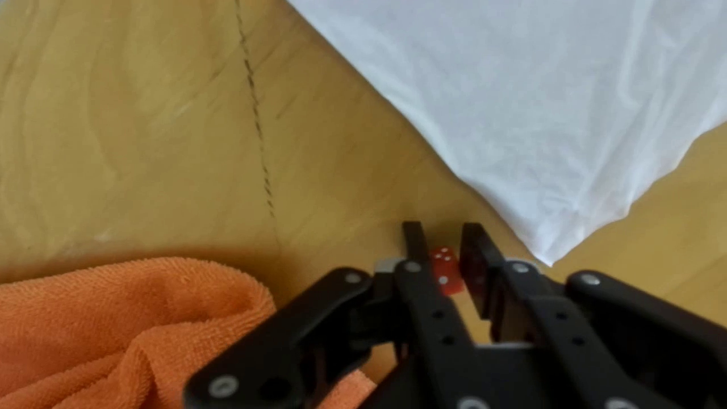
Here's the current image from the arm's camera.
Query: Is the red die at column 446, row 269 at a shallower depth than the spot at column 342, row 283?
Result: No
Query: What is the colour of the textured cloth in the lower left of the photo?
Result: Orange
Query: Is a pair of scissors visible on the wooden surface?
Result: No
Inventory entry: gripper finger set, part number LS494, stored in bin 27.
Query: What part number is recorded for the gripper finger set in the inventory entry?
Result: The recorded part number is LS494.
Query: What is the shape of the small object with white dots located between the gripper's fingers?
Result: A cube
